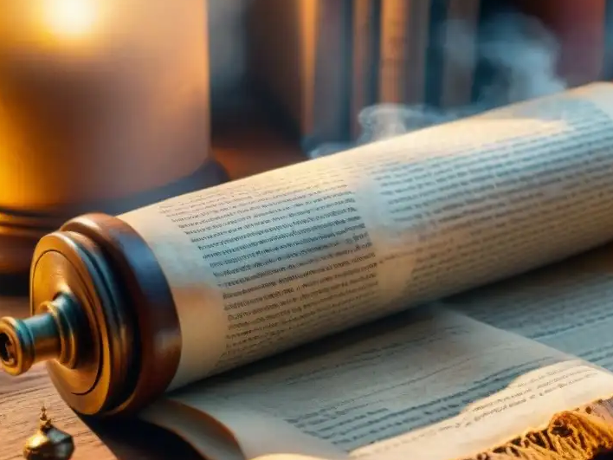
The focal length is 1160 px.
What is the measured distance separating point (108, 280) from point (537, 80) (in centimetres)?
72

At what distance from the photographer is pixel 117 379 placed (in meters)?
0.74

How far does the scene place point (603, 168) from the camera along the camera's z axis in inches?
38.5

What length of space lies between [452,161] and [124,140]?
28cm

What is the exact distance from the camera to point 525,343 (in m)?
0.86

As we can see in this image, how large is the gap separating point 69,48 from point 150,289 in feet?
0.97

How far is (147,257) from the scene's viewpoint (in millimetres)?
753

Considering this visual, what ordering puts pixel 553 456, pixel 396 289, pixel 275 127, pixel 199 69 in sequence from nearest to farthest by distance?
pixel 553 456
pixel 396 289
pixel 199 69
pixel 275 127

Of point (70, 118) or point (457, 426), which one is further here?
point (70, 118)

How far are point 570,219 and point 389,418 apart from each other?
291 millimetres

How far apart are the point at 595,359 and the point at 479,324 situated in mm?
97

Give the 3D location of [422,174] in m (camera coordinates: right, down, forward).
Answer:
(0.09, -0.04, 0.90)

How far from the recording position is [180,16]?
1002 millimetres

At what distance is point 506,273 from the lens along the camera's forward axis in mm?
956

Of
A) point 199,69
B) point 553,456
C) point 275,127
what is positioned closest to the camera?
point 553,456

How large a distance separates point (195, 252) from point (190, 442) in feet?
0.41

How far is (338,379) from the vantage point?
820 mm

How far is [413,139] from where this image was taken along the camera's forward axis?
3.15ft

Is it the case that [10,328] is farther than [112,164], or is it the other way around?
[112,164]

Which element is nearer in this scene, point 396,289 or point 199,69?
point 396,289

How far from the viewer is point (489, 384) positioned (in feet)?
2.64

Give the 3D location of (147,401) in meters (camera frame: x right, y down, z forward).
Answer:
(-0.10, 0.11, 0.76)

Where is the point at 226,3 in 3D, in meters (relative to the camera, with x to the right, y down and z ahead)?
(-0.09, -0.26, 1.37)
